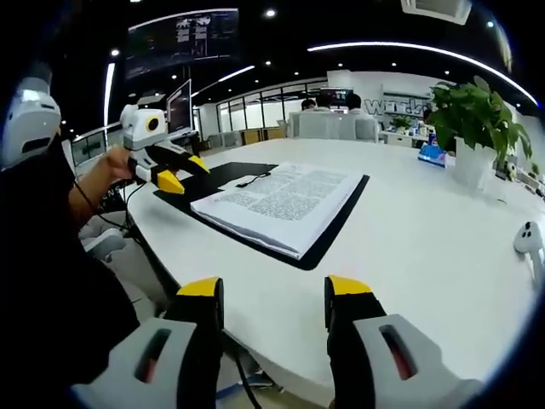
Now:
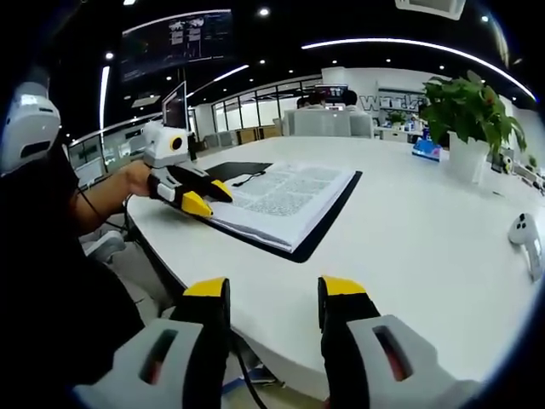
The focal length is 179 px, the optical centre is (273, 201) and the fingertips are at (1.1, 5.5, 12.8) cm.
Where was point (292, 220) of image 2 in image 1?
[299, 224]
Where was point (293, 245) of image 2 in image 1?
[300, 252]
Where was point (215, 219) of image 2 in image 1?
[218, 220]
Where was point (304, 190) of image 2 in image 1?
[310, 193]
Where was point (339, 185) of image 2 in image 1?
[346, 189]
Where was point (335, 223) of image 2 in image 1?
[343, 229]
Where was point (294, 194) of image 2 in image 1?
[300, 197]
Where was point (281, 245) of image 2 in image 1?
[287, 252]
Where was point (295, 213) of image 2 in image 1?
[301, 217]
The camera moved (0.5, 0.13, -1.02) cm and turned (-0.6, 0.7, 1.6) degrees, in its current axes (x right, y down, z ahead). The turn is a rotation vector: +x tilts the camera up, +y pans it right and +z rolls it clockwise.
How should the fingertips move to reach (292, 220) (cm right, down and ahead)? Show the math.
Same point in image 1: (299, 224)
Lens distortion: small
With the camera's turn undone = (299, 224) rotated by (0.6, -0.7, -1.6) degrees = (297, 221)
Parallax in x = 297 - 292 = 5 px, too small to triangulate
Depth: about 21.5 cm
Right of the camera = (x - centre x) * depth / focal length = (292 - 273) * 21.5 / 179 = 2.3 cm
Down from the camera = (y - centre y) * depth / focal length = (220 - 201) * 21.5 / 179 = 2.3 cm
Offset = (right, down, depth) - fingertips = (2.3, 2.3, 21.5) - (1.1, 5.5, 12.8) = (1.2, -3.2, 8.7) cm
Would closing now pinch that exact spot? no
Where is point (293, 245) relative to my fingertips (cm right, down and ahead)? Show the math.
Same point in image 1: (300, 252)
Lens distortion: small
With the camera's turn undone = (300, 252) rotated by (0.6, -0.7, -1.6) degrees = (299, 249)
Parallax in x = 299 - 293 = 6 px, too small to triangulate
Depth: about 17.9 cm
Right of the camera = (x - centre x) * depth / focal length = (293 - 273) * 17.9 / 179 = 2.0 cm
Down from the camera = (y - centre y) * depth / focal length = (245 - 201) * 17.9 / 179 = 4.4 cm
Offset = (right, down, depth) - fingertips = (2.0, 4.4, 17.9) - (1.1, 5.5, 12.8) = (0.9, -1.1, 5.1) cm
Would closing now pinch that exact spot? no
